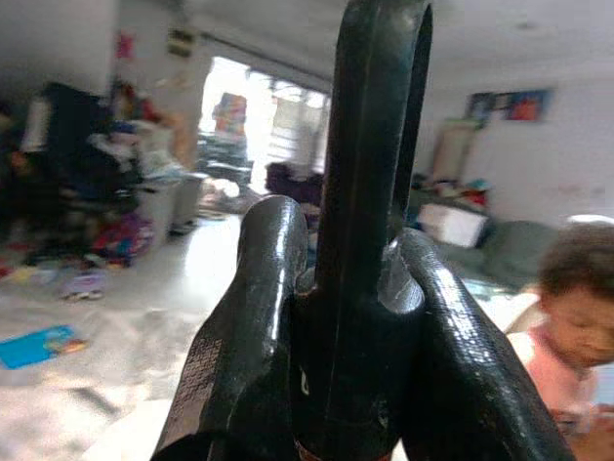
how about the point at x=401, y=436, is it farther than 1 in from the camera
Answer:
Yes
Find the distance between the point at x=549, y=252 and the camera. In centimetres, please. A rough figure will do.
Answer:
Approximately 71 cm.
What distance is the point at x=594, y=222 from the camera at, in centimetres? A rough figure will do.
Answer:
Estimated at 68 cm.
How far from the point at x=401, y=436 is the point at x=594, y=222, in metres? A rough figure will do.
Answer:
About 0.78 m apart.
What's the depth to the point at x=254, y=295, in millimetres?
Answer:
Estimated at 66 mm.
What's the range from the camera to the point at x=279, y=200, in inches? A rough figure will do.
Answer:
About 4 in.
